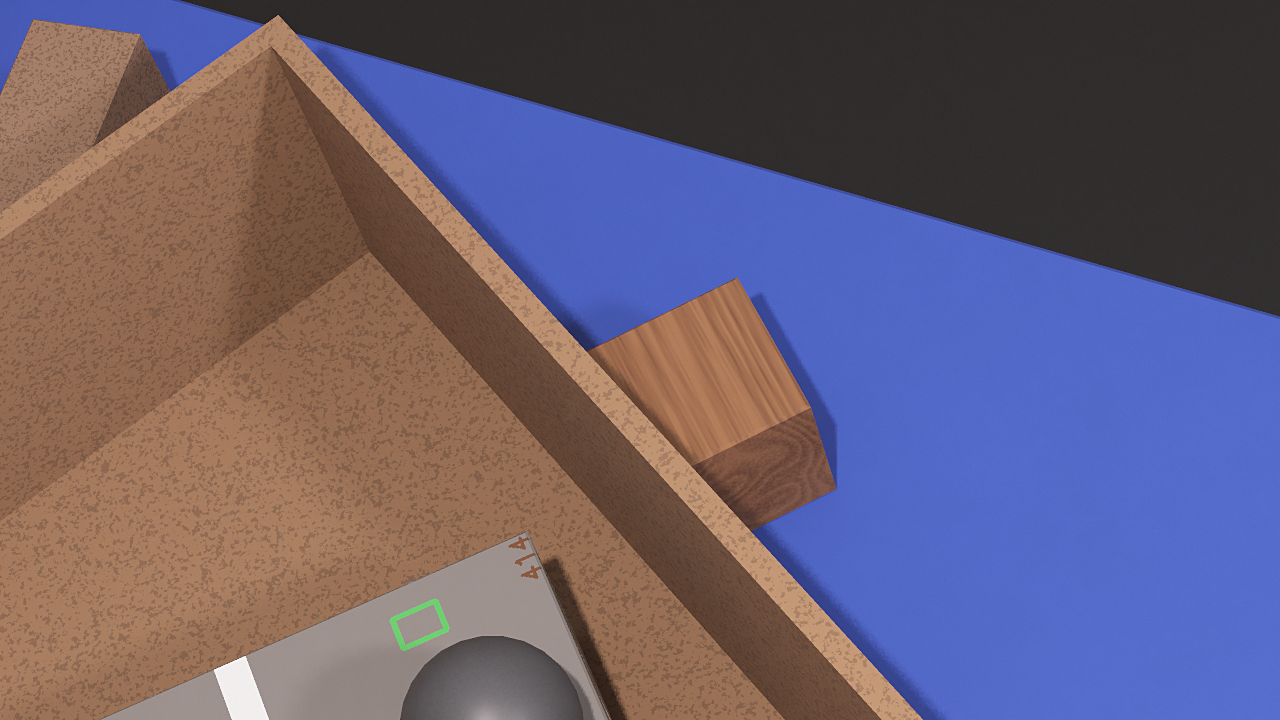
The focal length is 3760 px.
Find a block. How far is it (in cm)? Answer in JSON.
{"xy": [724, 402], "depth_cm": 111.4}
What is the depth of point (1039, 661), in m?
1.11
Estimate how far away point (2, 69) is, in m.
1.30
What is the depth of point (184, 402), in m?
1.21
